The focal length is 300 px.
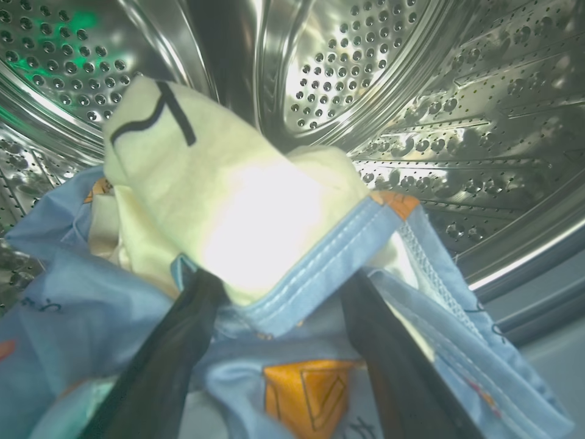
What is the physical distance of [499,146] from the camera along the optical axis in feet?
0.815

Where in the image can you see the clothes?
[239,220]

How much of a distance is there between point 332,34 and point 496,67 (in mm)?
154

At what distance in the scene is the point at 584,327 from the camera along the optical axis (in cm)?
11.1

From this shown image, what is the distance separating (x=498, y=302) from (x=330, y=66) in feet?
0.901

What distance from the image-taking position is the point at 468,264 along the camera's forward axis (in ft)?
0.522

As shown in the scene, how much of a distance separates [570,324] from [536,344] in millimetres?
15

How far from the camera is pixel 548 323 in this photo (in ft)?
0.393

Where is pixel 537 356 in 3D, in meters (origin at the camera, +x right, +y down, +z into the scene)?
(0.098, 0.055, 0.118)

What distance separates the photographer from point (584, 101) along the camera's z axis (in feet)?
0.641

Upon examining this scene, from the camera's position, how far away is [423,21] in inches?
11.81

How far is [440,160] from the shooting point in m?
0.290

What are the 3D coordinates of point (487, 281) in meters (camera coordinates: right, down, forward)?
(0.095, 0.031, 0.145)

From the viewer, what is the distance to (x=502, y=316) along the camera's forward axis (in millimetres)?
134
